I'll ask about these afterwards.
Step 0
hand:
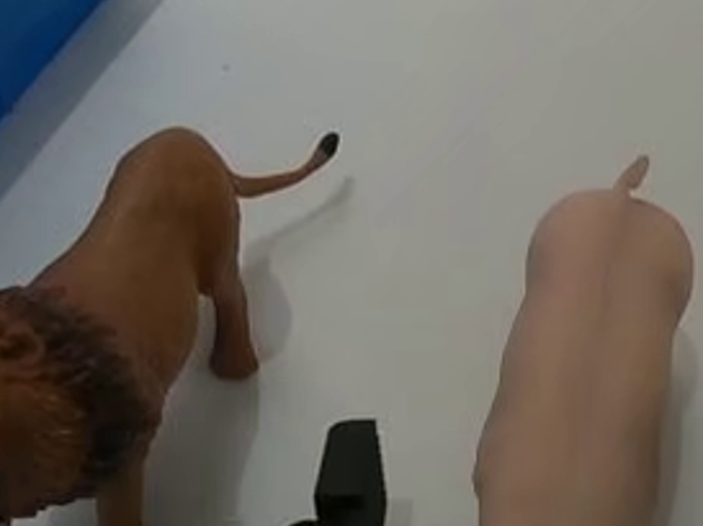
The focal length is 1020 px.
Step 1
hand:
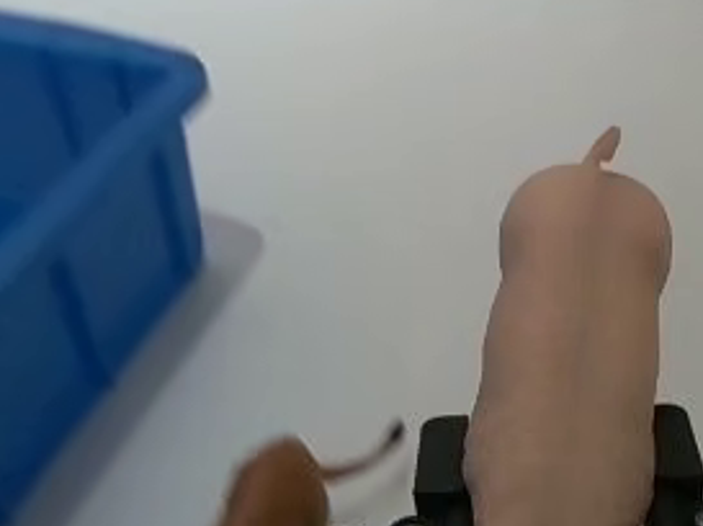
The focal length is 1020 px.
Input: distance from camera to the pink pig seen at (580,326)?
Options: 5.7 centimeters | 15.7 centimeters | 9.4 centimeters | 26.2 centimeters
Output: 15.7 centimeters
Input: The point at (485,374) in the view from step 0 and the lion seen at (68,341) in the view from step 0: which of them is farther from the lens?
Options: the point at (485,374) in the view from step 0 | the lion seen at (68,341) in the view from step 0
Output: the point at (485,374) in the view from step 0
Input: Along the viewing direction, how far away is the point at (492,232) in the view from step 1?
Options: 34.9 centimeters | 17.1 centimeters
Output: 34.9 centimeters
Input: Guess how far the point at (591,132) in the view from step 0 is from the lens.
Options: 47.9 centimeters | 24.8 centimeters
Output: 24.8 centimeters
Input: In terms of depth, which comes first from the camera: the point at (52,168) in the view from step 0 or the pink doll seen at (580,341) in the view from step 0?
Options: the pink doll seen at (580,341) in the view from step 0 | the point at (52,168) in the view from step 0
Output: the pink doll seen at (580,341) in the view from step 0
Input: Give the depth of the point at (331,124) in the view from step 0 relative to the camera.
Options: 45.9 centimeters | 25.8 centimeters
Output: 25.8 centimeters
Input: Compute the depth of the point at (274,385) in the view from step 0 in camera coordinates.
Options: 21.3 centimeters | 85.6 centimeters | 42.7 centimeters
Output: 21.3 centimeters
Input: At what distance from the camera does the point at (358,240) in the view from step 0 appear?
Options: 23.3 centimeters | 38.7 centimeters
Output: 23.3 centimeters
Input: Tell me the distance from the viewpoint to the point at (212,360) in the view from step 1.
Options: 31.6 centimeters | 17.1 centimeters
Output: 31.6 centimeters
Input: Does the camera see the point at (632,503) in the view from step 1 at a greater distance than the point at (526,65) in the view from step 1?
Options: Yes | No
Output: No
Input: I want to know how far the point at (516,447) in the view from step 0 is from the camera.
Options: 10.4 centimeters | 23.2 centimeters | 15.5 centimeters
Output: 15.5 centimeters
